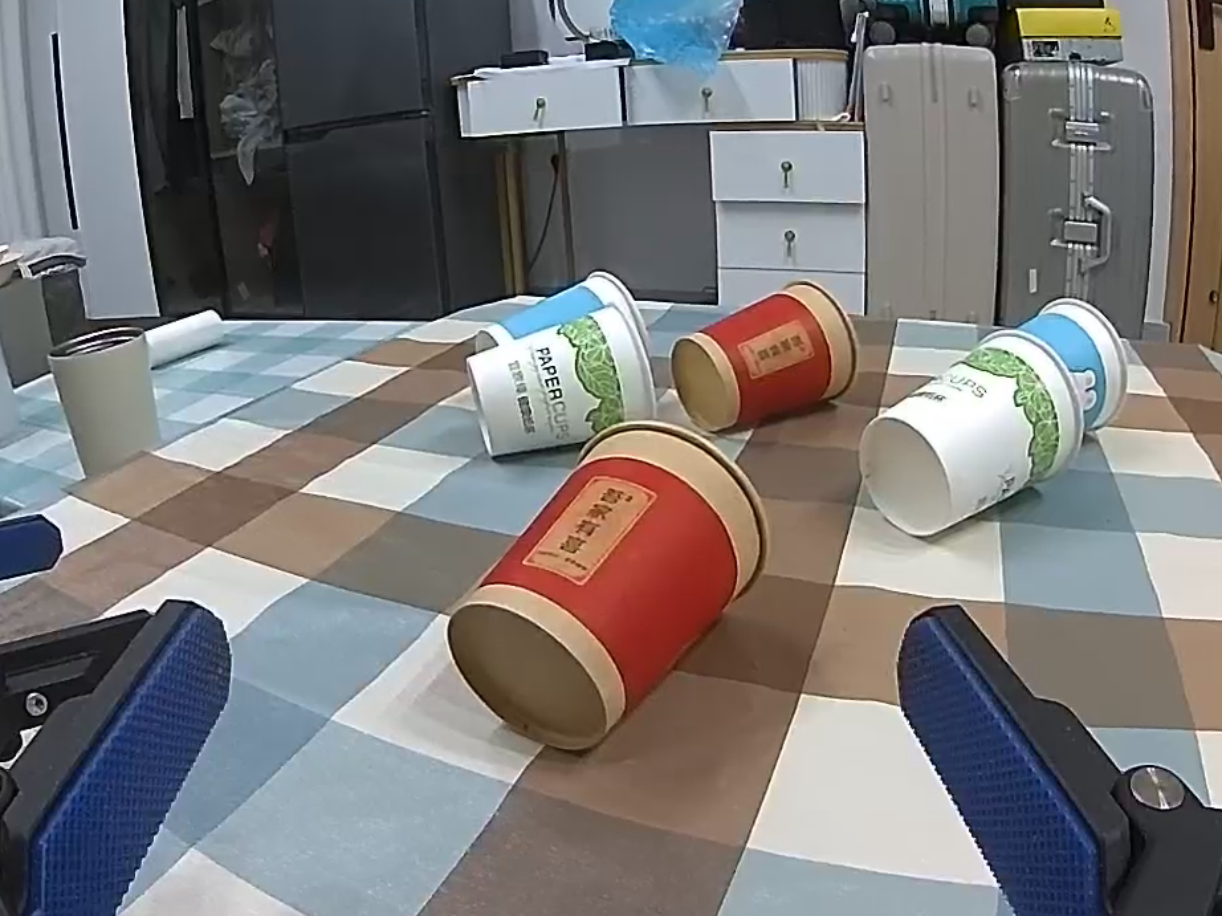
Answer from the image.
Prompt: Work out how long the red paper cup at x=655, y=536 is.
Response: 4.3 inches

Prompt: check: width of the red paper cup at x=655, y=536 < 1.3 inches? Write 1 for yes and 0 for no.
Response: 0

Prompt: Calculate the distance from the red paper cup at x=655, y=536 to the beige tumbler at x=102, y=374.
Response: 21.1 inches

